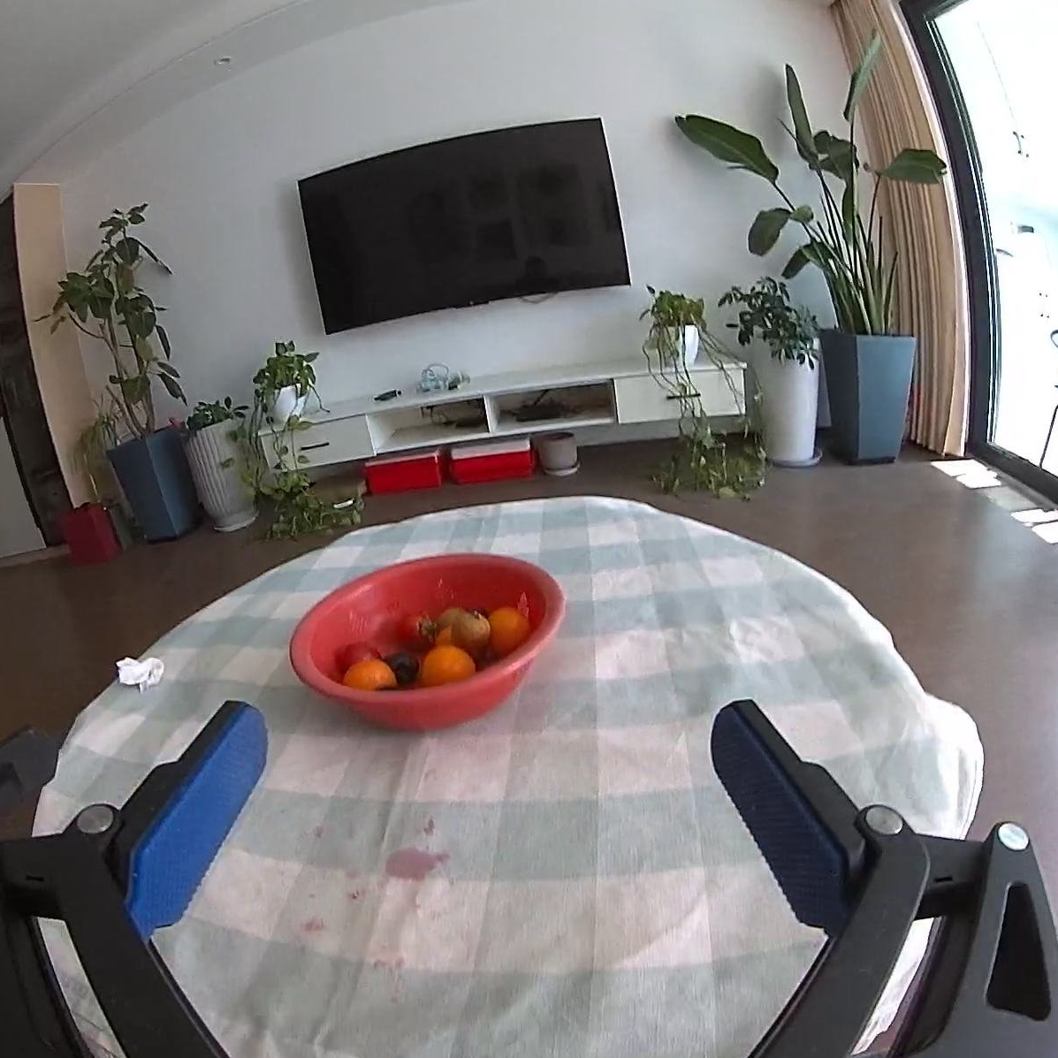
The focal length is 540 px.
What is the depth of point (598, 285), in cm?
202.7
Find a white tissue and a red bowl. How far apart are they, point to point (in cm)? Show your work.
White tissue: pixel (133, 672), depth ≈ 42.0 cm
Red bowl: pixel (369, 608), depth ≈ 44.4 cm
Offset in the image plane ≈ 24.1 cm
Depth offset = 44.4 − 42.0 = 2.4 cm
Distance = √(offset in the image plane² + depth offset²) = √(24.1² + 2.4²) = 24.2 cm
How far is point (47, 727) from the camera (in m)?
1.173
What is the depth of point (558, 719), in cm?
33.7
